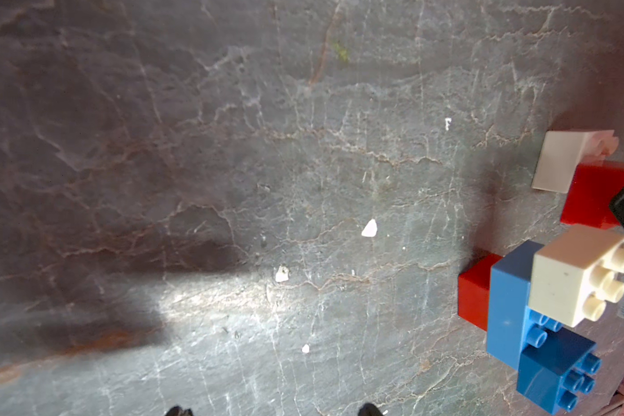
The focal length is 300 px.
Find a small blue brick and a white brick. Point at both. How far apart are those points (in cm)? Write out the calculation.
Small blue brick: at (555, 378), depth: about 15.9 cm
White brick: at (564, 281), depth: about 13.5 cm
Difference in the image plane: about 5.3 cm
Depth difference = 15.9 - 13.5 = 2.4 cm
Straight-line distance = sqrt(difference in the image plane^2 + depth difference^2) = sqrt(5.3^2 + 2.4^2) = 5.8 cm
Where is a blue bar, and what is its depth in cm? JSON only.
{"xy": [510, 308], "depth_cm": 16.5}
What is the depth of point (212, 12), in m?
0.090
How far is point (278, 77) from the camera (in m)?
0.104
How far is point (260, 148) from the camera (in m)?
0.109
